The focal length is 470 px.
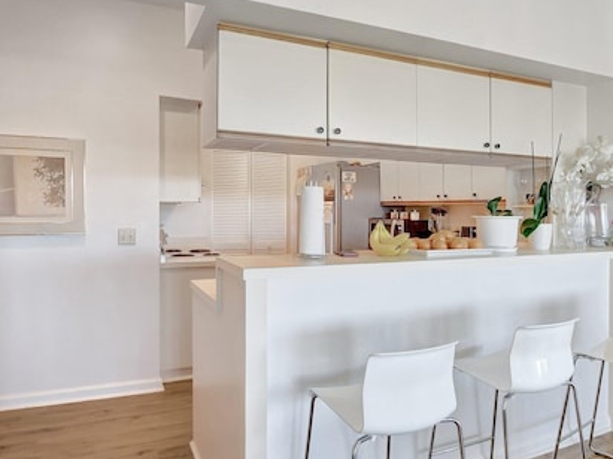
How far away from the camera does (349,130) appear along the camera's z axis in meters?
2.20

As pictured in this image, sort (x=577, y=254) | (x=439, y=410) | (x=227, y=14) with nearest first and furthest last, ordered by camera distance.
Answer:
1. (x=439, y=410)
2. (x=227, y=14)
3. (x=577, y=254)

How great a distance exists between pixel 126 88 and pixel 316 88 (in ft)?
5.97

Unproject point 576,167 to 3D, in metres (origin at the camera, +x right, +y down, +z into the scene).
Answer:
(1.60, -0.37, 2.79)

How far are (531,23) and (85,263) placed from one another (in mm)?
3124

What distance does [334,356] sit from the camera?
2.00 meters

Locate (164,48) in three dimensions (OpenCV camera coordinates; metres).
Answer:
(-1.06, -1.36, 3.40)

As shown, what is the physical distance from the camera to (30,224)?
3.05 m

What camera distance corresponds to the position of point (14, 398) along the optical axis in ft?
10.1

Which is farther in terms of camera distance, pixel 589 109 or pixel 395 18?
pixel 589 109

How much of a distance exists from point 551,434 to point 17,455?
9.38 ft

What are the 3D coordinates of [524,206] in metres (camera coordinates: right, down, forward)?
(1.47, -0.16, 3.19)

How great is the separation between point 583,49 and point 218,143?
6.92ft

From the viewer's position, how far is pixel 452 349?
5.25 ft

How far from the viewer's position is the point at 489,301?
2377 mm

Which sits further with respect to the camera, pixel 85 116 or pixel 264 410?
pixel 85 116

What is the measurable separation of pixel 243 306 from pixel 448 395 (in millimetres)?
755

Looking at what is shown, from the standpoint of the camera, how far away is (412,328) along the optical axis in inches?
85.7

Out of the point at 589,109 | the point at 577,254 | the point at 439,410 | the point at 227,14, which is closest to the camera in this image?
the point at 439,410

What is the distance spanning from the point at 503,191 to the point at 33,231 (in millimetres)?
3288

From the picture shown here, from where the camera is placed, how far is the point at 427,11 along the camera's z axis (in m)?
2.11

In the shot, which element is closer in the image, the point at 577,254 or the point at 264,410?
the point at 264,410

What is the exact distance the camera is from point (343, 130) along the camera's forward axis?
2185mm
